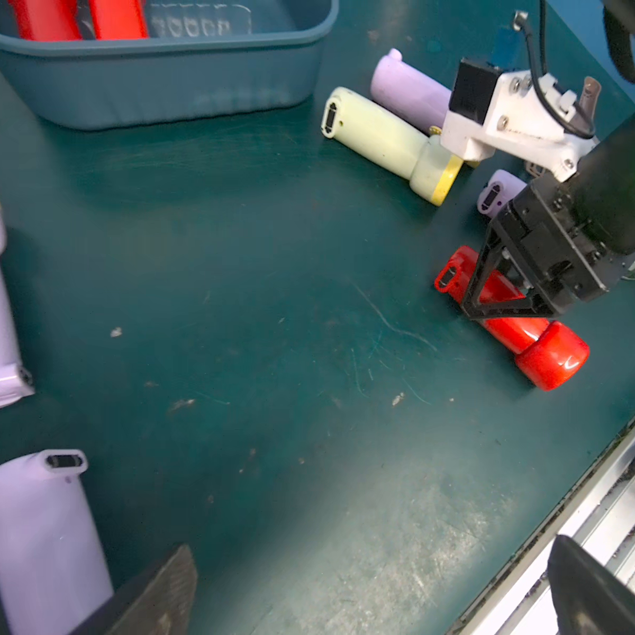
Along the gripper's own axes, the pink cylinder seen at 408,93 is offset from the fingertips by 34 mm to the right, 121 mm up and 304 mm forward.
